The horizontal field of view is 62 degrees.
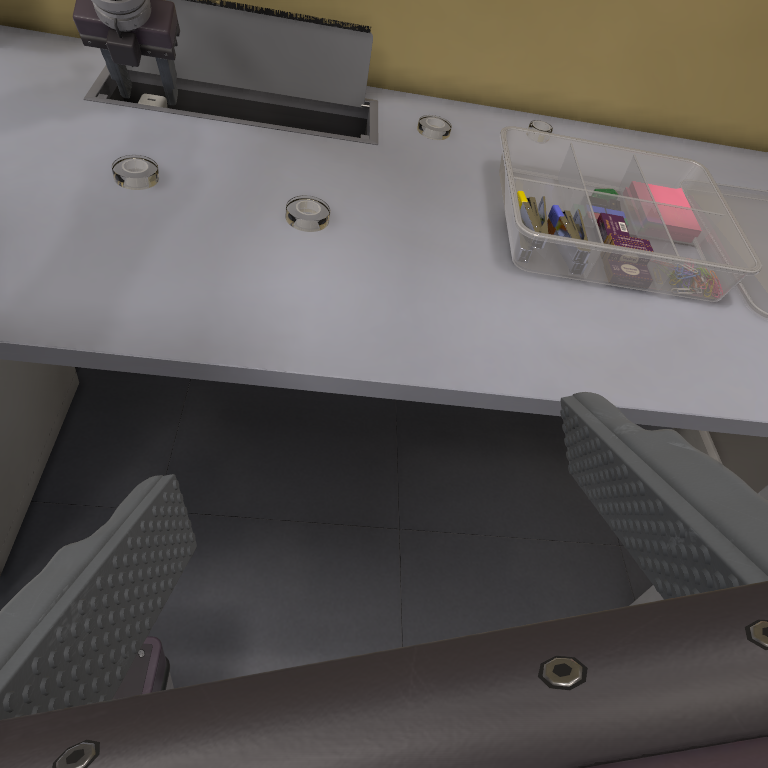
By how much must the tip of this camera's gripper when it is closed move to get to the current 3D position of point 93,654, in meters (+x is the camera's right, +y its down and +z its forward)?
(-0.054, 0.027, -0.058)

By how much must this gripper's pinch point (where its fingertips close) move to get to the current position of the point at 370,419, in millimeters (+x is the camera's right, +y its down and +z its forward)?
(-30, 60, 1356)

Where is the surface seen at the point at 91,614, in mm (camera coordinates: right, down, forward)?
(-58, 46, 127)

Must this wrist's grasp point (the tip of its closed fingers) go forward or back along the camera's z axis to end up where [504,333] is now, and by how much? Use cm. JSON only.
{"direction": "forward", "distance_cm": 50.2}

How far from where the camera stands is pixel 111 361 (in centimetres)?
58.6

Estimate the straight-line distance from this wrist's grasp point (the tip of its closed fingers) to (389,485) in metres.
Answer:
1.258

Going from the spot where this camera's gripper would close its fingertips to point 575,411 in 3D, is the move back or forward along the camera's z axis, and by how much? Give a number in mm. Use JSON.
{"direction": "back", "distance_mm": 19}

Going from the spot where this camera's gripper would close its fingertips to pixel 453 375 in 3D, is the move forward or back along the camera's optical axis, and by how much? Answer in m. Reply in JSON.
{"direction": "forward", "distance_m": 0.448}

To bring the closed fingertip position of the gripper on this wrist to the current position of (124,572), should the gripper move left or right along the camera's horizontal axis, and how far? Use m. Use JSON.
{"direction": "left", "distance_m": 0.055}

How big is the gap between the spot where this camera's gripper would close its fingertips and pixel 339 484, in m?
1.241

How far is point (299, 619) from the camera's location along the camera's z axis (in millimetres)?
1198

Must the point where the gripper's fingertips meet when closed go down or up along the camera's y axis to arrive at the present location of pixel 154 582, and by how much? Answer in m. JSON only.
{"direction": "down", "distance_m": 0.023}

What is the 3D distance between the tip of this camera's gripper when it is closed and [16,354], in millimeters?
517

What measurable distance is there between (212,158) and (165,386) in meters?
0.805

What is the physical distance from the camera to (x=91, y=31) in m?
0.771

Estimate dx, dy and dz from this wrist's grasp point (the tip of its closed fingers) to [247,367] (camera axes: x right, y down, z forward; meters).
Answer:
(-0.124, -0.041, 0.411)

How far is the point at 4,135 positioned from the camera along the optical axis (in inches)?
30.32

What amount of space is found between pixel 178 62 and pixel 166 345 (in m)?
0.564

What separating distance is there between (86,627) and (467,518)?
1325 millimetres

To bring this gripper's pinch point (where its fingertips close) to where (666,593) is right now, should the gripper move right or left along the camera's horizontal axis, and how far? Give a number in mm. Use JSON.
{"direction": "right", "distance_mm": 56}
